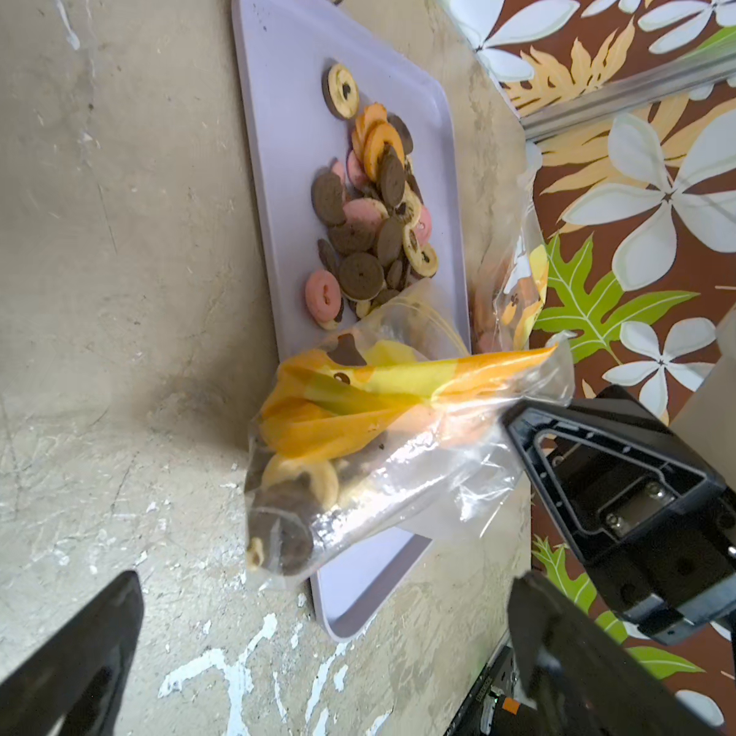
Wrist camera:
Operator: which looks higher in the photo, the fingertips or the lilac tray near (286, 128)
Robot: The lilac tray near (286, 128)
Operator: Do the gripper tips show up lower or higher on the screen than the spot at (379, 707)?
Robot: Higher
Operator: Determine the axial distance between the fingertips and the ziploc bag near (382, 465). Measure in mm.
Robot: About 69 millimeters
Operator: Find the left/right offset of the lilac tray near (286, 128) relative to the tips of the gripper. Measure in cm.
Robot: Left: 2.6 centimeters
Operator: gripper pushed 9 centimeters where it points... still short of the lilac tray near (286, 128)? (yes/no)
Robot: Yes
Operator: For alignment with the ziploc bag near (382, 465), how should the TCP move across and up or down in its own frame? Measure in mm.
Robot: Right: 21 millimeters, down: 21 millimeters
